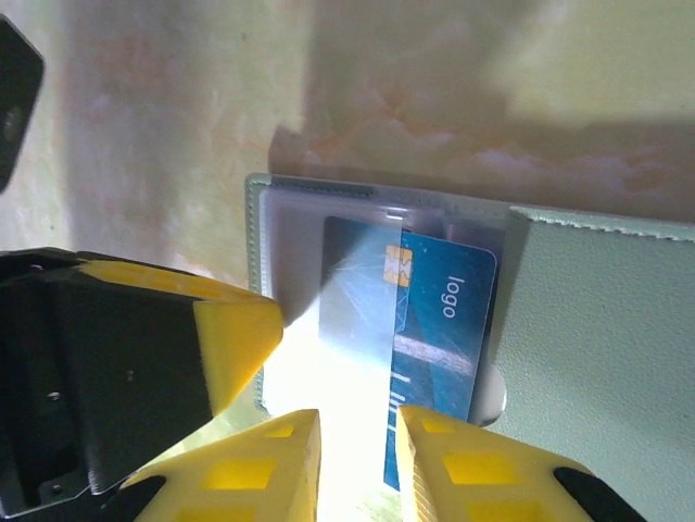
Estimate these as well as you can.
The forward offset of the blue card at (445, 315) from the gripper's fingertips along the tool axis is 1.2 inches.
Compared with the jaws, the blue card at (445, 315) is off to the right.
